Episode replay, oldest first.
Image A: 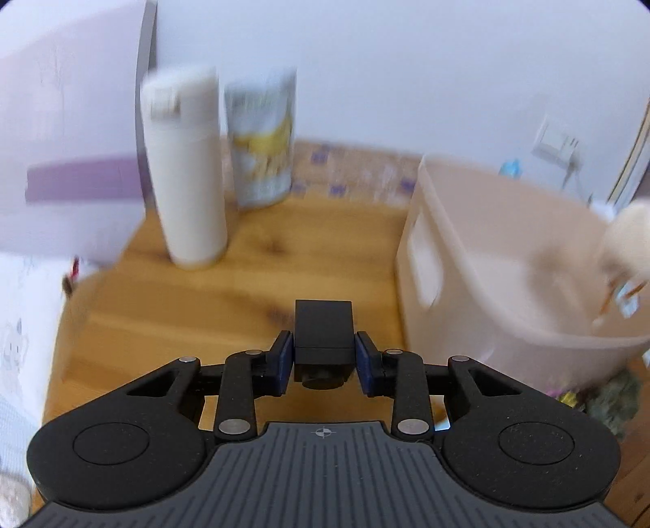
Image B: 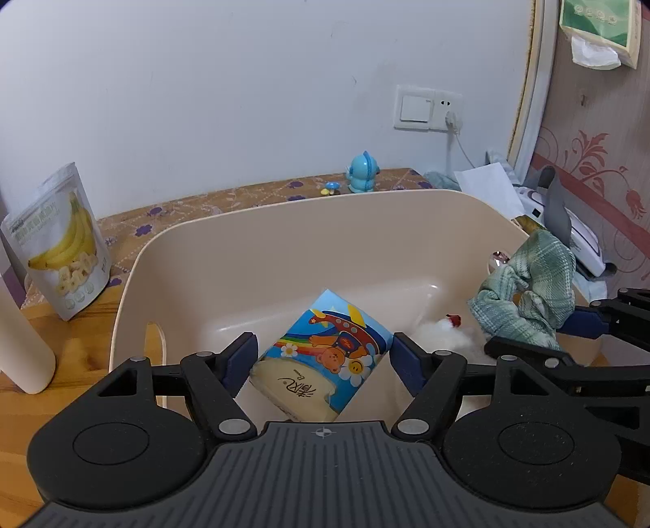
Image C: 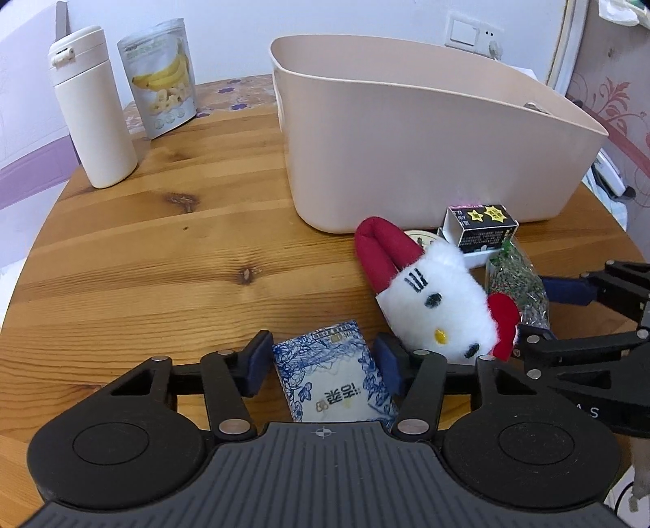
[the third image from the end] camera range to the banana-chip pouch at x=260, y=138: 309 mm
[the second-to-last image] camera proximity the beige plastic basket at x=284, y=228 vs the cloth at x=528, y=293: the cloth
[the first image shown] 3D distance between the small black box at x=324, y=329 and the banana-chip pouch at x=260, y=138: 251 mm
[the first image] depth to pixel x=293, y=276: 281 mm
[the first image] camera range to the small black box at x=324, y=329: 138 mm
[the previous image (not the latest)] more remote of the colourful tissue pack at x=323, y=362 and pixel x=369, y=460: the colourful tissue pack at x=323, y=362
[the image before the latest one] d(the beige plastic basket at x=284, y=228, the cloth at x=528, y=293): 178 mm
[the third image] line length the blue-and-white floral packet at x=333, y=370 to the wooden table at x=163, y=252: 157 mm
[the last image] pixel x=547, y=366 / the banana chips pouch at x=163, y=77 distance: 453 mm
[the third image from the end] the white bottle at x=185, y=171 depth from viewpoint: 204 mm
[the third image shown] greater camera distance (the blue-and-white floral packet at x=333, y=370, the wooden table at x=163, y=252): the wooden table
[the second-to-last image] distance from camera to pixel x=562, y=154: 522 mm
